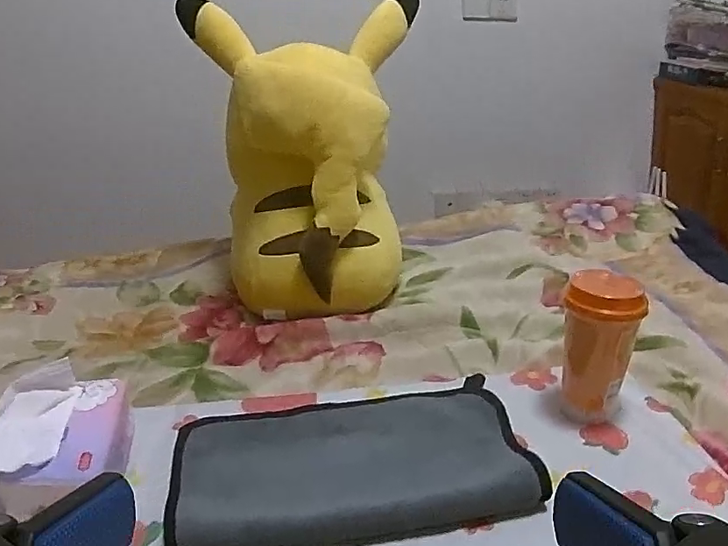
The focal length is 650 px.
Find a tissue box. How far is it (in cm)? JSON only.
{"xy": [72, 436], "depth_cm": 49.3}
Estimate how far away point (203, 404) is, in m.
0.65
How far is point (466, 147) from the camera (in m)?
1.88
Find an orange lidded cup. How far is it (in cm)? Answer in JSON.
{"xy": [598, 353], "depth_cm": 56.6}
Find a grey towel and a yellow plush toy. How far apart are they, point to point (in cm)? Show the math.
Grey towel: pixel (356, 474), depth ≈ 52.1 cm
Yellow plush toy: pixel (311, 178), depth ≈ 81.3 cm
Offset in the image plane ≈ 31.4 cm
Depth offset = 81.3 − 52.1 = 29.2 cm
Straight-line distance = √(offset in the image plane² + depth offset²) = √(31.4² + 29.2²) = 42.9 cm
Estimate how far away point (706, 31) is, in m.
1.60
